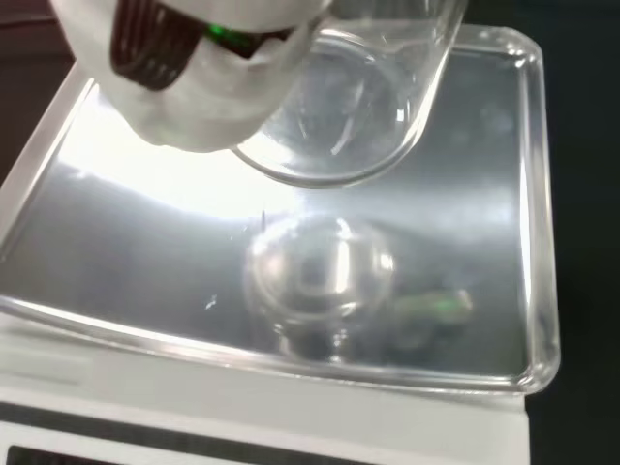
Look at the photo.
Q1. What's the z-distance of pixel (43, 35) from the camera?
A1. 14 in

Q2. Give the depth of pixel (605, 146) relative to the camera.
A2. 12 in

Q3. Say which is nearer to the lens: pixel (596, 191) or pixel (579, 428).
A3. pixel (579, 428)

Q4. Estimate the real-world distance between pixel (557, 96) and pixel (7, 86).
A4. 12 in

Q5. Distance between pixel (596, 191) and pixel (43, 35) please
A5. 13 in

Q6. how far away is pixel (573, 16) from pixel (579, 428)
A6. 10 in

